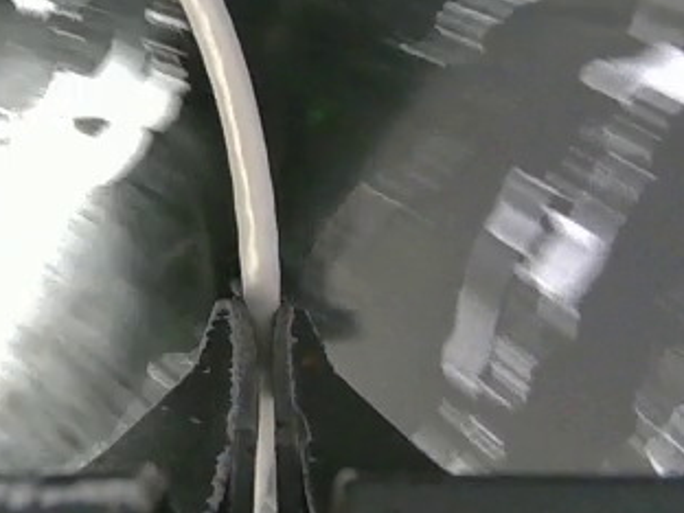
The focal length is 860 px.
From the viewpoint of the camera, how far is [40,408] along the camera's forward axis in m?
0.164

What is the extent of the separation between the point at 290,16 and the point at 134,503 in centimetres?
12.6

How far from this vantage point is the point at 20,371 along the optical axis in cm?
16.1

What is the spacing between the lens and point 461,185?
16.6cm

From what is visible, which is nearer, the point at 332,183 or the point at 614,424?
the point at 332,183

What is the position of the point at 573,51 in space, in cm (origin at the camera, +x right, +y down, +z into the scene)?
(4.3, -3.8, 16.2)

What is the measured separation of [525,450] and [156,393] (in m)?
0.078

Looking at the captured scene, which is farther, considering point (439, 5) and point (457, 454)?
point (457, 454)

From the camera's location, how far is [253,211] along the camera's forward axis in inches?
5.42

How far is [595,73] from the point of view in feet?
0.537

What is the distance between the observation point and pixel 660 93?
0.167 meters

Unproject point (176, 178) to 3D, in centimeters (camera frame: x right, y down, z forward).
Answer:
(-3.0, -1.4, 15.6)

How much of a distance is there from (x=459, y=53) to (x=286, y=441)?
9.2 centimetres

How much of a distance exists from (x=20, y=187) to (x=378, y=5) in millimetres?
72

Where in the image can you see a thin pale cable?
[204, 7]

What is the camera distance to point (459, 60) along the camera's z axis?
158 mm

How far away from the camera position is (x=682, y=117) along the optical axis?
170 mm

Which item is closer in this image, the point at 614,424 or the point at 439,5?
the point at 439,5
